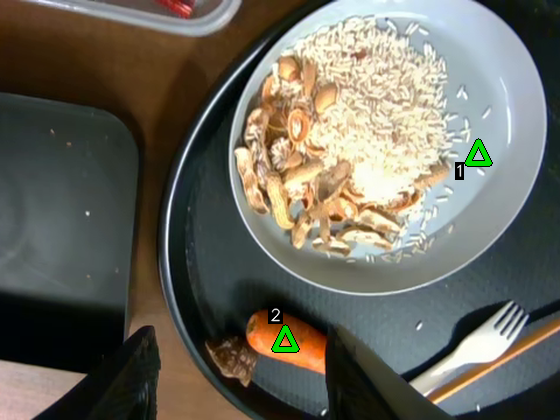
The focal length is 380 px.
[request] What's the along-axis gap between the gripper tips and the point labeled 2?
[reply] 13.4cm
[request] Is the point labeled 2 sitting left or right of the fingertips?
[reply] right
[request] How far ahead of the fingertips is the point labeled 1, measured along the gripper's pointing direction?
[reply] 16.1cm
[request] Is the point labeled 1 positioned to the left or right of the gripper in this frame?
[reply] right
